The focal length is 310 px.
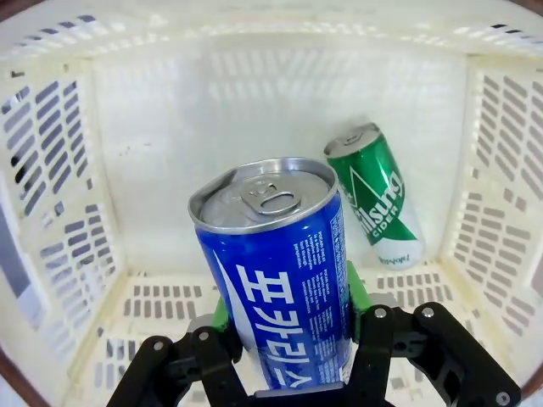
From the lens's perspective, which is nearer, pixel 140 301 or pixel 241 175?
pixel 241 175

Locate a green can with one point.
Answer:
(380, 203)

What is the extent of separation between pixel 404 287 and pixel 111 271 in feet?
0.993

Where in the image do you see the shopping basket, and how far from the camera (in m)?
[60,212], 0.204 m

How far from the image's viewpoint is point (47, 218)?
186 millimetres

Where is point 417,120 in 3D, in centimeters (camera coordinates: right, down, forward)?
(13.5, -8.2, 25.7)

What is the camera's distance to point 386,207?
0.779 feet

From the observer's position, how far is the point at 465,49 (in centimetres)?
20.6

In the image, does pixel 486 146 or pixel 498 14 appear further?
pixel 486 146

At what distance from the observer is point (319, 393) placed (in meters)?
0.076

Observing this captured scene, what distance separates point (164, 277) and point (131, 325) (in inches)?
2.94

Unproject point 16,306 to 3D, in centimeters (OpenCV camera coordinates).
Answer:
(-16.4, 6.3, 14.1)

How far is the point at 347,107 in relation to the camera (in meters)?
0.253

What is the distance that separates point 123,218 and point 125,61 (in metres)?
0.157

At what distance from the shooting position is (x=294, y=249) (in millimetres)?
89

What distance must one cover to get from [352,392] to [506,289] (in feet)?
0.722

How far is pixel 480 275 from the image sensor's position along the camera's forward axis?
242 mm

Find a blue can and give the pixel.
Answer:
[285, 287]

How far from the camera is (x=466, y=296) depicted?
0.843ft

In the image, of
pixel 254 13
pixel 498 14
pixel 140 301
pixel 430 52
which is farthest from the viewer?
pixel 140 301
